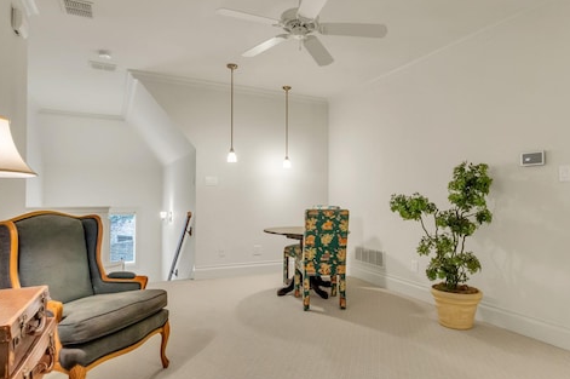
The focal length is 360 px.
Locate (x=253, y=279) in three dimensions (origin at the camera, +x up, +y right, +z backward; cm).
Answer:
(-122, -43, -488)

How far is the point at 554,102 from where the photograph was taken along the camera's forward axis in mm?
2746

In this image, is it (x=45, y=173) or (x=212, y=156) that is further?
(x=45, y=173)

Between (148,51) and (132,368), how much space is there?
309cm

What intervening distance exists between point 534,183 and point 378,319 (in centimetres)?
178

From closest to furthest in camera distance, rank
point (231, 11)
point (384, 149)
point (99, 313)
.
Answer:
point (99, 313), point (231, 11), point (384, 149)

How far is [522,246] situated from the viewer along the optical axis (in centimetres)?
294

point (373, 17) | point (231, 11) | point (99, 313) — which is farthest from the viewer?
point (373, 17)

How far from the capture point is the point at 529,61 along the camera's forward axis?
2910mm

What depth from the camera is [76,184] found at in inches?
284

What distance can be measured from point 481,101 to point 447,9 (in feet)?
3.05

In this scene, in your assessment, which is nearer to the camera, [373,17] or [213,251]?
[373,17]

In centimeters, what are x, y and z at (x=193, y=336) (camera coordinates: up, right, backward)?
(-121, -76, -296)

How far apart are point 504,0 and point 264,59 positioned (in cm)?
237

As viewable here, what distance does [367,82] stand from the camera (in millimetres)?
4827

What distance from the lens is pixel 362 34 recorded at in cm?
255

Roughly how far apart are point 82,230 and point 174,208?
4.14m

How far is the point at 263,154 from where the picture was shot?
209 inches

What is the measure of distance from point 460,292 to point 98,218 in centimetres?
297

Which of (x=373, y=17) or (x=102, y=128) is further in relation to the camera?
(x=102, y=128)

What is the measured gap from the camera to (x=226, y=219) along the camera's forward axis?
5061 millimetres

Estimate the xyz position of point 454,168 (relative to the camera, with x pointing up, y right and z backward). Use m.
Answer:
(0.19, 1.59, -3.30)

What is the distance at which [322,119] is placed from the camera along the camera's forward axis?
575cm
